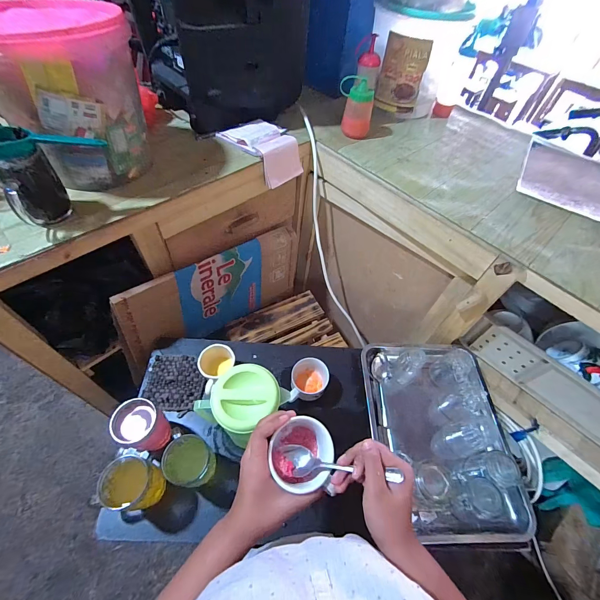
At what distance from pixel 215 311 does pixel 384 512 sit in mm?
658

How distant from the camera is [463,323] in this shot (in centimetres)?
73.8

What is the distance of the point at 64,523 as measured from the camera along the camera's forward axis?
44.15 inches

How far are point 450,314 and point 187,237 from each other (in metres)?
0.675

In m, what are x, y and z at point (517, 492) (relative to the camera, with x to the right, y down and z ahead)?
(0.420, 0.373, 0.590)

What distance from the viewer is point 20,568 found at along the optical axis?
103.8cm

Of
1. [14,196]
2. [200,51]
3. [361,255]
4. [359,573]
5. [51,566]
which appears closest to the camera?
[359,573]

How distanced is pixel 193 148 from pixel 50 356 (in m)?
0.563

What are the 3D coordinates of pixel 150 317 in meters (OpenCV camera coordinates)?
(-0.348, 0.041, 0.707)

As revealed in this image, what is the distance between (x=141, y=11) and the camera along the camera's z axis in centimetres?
68.0

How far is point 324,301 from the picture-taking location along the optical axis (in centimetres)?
113.3

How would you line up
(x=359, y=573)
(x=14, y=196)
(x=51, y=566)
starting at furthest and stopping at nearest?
(x=51, y=566) → (x=14, y=196) → (x=359, y=573)

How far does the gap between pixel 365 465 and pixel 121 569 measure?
1.239m

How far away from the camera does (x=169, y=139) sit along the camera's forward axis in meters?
0.735

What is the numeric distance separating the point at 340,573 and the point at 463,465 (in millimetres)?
486

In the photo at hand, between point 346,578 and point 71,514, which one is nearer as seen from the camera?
point 346,578

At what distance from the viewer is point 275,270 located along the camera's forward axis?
3.125 ft

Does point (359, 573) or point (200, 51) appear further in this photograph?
point (200, 51)

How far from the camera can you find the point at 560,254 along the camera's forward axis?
0.607 m

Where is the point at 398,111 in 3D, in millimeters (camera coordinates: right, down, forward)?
(287, -552, 890)

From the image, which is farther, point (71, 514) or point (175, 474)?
point (71, 514)

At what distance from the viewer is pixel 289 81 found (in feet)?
2.483

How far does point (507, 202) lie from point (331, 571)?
77.6 centimetres
